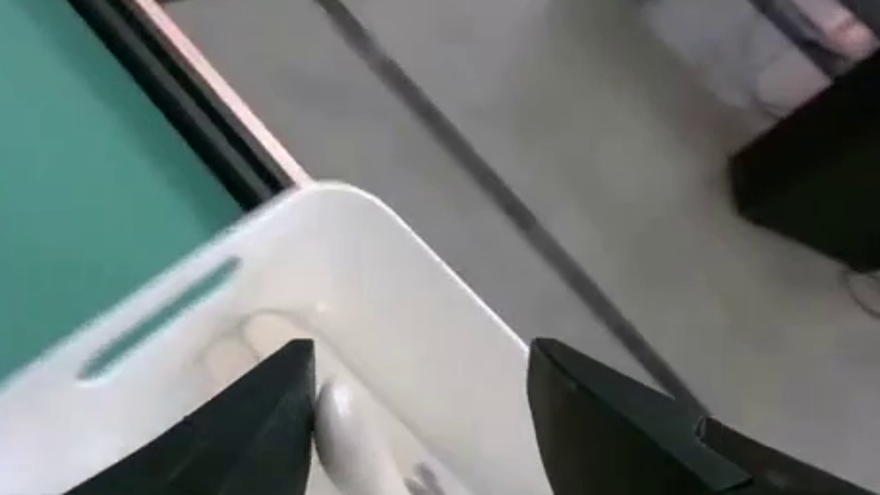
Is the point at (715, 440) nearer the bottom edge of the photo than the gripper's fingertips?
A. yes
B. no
A
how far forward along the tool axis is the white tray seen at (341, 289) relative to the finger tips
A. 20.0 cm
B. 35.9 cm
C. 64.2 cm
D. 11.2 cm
D
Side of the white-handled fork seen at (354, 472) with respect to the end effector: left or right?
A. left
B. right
A
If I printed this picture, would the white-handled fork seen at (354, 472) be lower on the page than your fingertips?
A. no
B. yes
B
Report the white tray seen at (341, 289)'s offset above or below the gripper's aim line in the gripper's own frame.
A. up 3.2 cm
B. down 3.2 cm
B
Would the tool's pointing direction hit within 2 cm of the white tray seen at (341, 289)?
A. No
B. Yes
A
